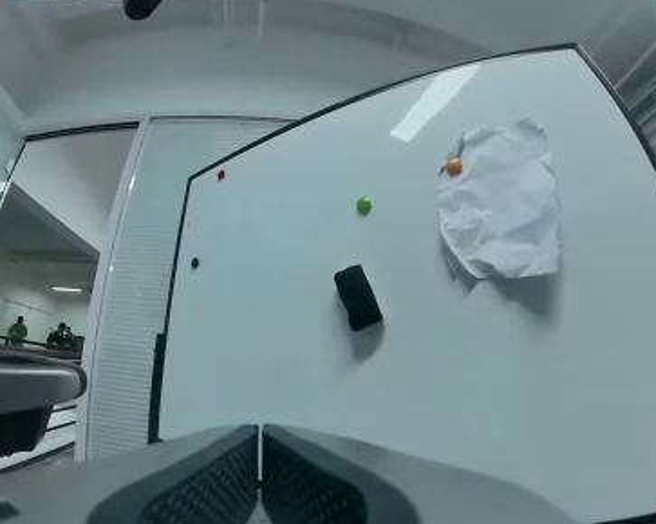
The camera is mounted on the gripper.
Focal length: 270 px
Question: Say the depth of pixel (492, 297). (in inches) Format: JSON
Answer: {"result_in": 16.1}

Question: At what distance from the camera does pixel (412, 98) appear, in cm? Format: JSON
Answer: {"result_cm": 60.1}

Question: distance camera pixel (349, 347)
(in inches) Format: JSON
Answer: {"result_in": 18.5}

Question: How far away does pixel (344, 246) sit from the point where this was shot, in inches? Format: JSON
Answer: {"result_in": 21.5}

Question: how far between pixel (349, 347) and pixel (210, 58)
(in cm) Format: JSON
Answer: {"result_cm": 219.1}

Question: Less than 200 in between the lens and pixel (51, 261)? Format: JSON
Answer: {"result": true}

